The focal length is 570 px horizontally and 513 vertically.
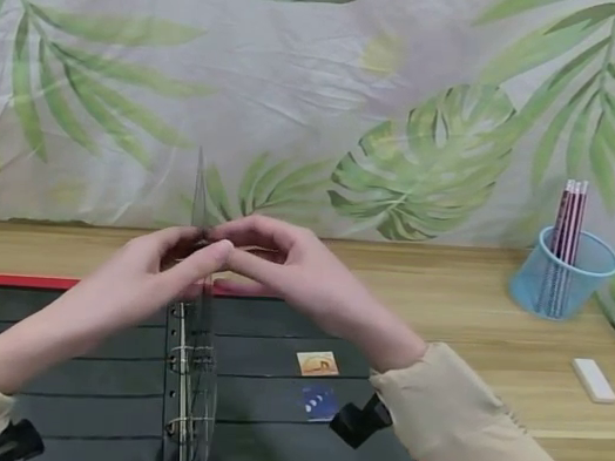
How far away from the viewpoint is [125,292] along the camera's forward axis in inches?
13.52

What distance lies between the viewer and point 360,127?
674mm

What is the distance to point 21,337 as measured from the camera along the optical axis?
316 millimetres

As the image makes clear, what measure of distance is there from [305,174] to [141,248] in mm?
370

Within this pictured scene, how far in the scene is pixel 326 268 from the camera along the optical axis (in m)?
0.42

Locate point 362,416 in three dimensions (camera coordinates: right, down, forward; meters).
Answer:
(0.037, 0.148, 0.438)

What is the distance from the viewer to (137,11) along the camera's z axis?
535mm

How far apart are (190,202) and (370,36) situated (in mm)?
313

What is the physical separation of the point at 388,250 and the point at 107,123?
0.46 meters

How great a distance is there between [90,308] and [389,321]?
0.20 meters

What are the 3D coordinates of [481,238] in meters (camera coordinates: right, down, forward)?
(0.243, 0.010, 0.859)

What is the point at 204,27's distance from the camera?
55.6 cm

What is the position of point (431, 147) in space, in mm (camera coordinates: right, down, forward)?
(151, -116, 727)

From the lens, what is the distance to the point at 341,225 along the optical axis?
776 mm

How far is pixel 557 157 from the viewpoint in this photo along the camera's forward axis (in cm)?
75.6

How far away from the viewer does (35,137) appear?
1.924ft
